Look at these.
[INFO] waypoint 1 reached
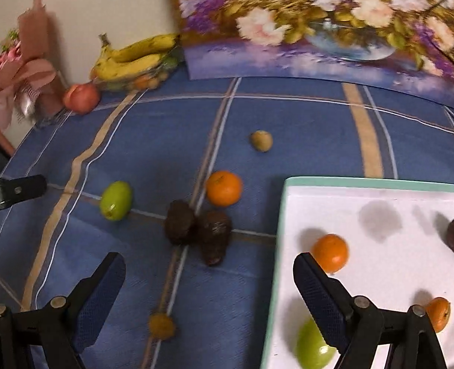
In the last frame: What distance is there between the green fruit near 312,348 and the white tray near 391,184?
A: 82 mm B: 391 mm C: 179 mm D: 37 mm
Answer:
C
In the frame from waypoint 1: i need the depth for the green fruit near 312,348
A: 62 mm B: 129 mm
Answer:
B
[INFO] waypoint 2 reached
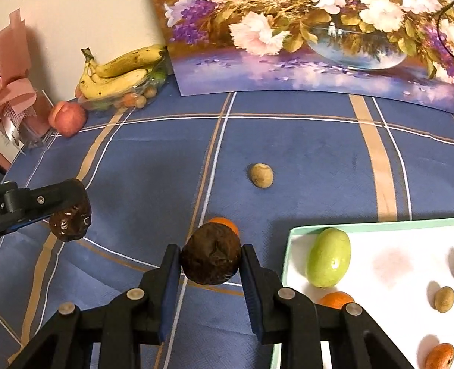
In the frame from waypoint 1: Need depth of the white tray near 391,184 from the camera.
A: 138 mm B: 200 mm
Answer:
B
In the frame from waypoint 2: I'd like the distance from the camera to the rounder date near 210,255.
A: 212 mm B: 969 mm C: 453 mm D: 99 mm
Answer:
D
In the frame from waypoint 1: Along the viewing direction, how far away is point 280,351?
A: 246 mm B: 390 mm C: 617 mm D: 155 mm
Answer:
D
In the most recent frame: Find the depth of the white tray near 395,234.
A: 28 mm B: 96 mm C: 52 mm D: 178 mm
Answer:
D
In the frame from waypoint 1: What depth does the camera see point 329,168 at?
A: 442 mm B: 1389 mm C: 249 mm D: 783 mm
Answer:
C
